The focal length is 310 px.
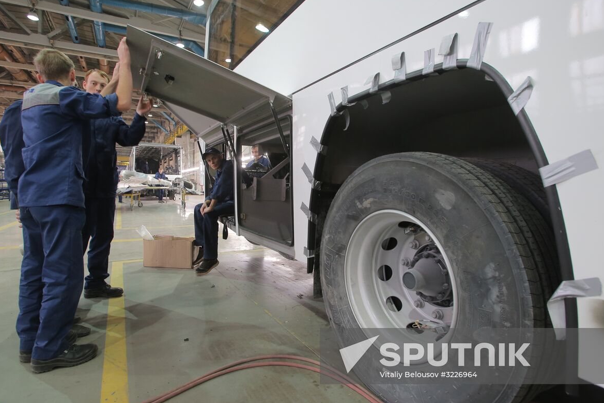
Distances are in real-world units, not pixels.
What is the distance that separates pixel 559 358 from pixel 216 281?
8.88 feet

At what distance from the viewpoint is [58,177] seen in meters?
1.56

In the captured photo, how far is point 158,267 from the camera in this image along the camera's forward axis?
354 cm

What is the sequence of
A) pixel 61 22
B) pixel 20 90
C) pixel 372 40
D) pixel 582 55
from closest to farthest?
pixel 582 55
pixel 372 40
pixel 61 22
pixel 20 90

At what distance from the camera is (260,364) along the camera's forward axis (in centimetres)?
160

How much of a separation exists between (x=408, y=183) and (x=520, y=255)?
40 cm

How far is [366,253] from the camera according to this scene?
145 centimetres

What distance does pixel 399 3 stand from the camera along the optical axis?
1227 mm

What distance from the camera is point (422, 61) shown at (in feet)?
3.65

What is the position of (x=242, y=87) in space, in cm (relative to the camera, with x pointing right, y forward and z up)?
(-40, 202, 76)

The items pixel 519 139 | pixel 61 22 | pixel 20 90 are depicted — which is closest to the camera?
pixel 519 139

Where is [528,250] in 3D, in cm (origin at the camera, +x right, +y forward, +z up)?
(62, 87, -13)

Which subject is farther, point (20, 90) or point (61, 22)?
point (20, 90)

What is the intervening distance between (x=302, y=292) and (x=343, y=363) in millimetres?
1179

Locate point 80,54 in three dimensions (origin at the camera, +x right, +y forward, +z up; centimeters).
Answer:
(-651, 873, 433)

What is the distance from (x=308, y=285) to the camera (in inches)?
119

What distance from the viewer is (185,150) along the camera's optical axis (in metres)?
23.5

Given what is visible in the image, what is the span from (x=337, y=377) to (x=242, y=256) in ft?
9.36

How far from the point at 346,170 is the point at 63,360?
74.6 inches

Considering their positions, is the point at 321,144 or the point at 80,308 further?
the point at 80,308

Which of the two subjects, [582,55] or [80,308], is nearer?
[582,55]

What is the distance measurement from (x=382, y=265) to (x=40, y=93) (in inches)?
77.4

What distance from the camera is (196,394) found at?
4.59 feet
